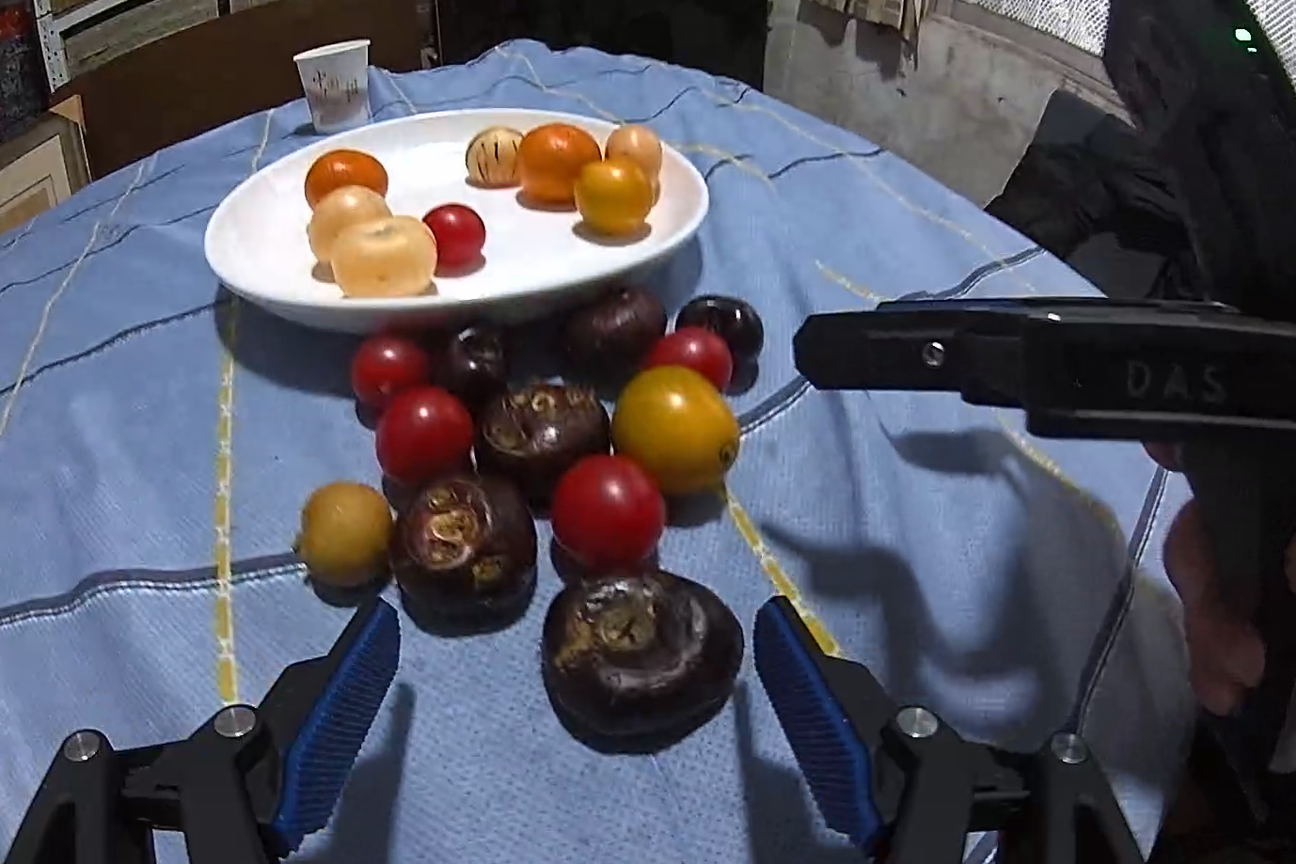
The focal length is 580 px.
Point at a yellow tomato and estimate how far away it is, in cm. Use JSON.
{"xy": [674, 428], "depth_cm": 15.4}
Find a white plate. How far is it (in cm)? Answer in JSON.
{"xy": [282, 268], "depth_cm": 24.5}
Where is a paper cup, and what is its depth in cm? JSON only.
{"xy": [333, 85], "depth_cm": 40.5}
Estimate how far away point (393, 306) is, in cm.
17.8
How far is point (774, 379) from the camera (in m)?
0.21
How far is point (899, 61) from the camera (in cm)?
108.6
